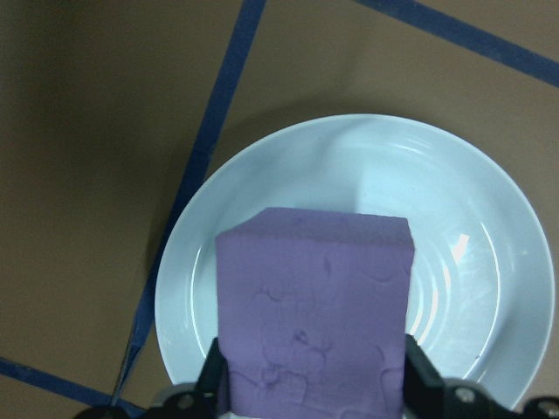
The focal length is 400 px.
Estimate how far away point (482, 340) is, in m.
0.23
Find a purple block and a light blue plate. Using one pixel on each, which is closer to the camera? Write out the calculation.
Purple block: at (314, 305), depth ≈ 12.8 cm
Light blue plate: at (463, 219), depth ≈ 21.4 cm
Compare the depths: 12.8 < 21.4
Answer: purple block
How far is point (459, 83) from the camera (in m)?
0.21
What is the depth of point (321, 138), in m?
0.20
